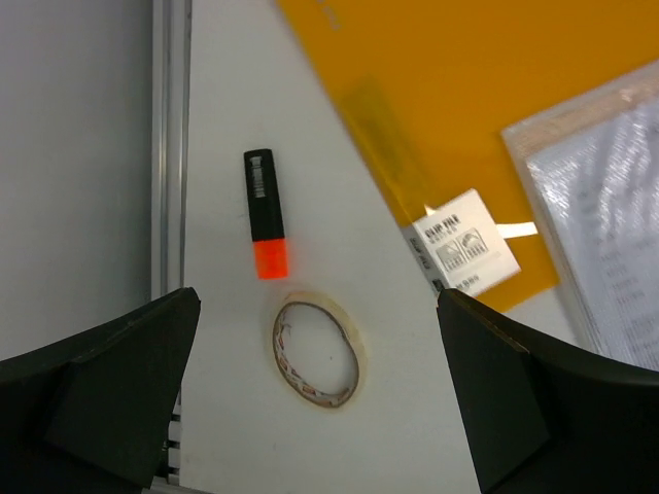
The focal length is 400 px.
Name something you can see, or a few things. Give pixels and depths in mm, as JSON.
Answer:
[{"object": "orange-tipped marker", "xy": [266, 213], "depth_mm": 320}, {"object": "tape roll", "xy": [318, 353], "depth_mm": 343}, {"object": "yellow folder", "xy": [463, 103], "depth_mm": 293}, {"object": "white label card", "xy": [465, 250], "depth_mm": 299}]

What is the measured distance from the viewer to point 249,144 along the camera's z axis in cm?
33.0

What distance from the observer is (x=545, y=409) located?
0.075 meters

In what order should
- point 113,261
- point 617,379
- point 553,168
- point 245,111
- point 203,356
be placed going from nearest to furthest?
point 617,379
point 553,168
point 245,111
point 203,356
point 113,261

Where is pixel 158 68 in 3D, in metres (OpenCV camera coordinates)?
(-0.152, -0.160, 0.348)

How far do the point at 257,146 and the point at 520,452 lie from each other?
0.294 metres

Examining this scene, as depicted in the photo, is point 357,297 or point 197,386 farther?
point 197,386

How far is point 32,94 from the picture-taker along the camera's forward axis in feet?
1.026

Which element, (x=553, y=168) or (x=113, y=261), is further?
(x=113, y=261)

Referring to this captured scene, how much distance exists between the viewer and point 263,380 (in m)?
0.356

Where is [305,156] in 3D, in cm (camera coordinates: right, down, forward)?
(-2.2, -7.6, 32.2)

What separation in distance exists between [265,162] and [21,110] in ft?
0.624

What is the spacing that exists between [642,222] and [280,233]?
10.38 inches

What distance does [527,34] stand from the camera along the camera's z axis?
0.921 feet

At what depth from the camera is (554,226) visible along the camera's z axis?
11.46 inches

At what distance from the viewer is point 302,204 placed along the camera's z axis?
0.328 m

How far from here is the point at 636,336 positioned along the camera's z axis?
293mm

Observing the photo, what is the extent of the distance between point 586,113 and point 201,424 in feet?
1.339
